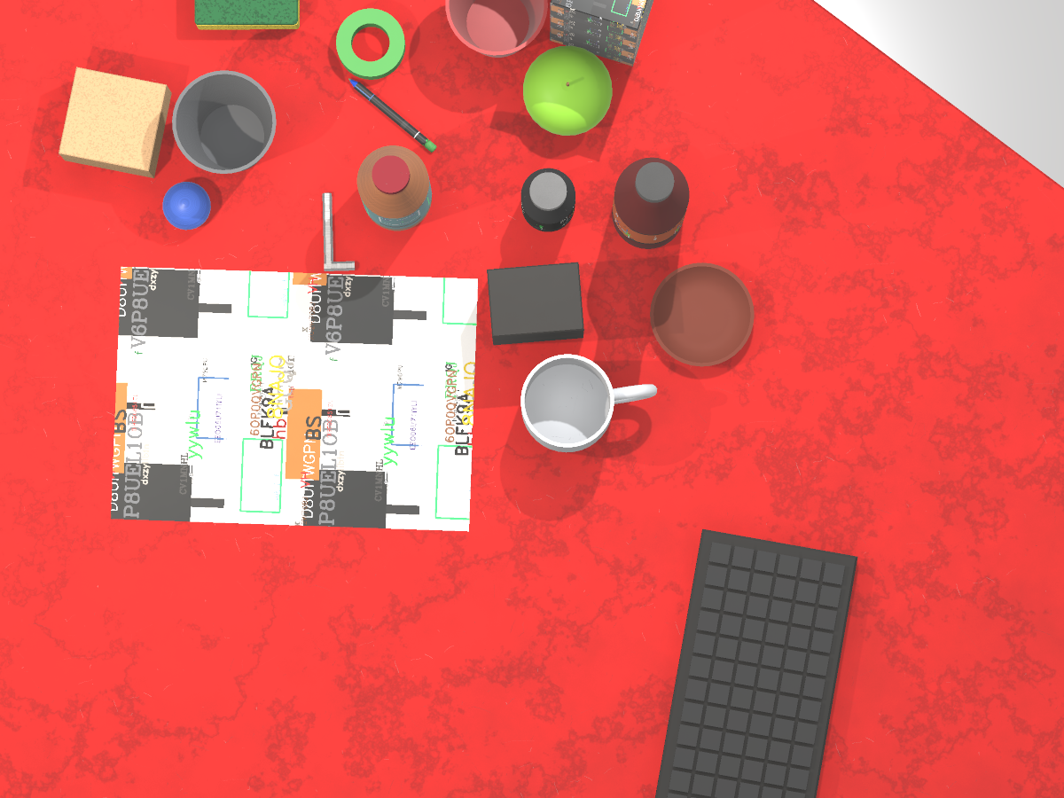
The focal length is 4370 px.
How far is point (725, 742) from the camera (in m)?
3.59
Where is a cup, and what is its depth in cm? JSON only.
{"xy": [223, 121], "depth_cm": 363.7}
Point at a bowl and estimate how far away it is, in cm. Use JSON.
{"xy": [701, 314], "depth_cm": 362.6}
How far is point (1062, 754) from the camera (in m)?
3.60
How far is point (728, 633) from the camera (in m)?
3.60
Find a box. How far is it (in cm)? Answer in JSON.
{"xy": [114, 122], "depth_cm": 359.0}
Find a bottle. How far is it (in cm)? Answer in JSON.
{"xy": [650, 203], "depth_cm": 343.1}
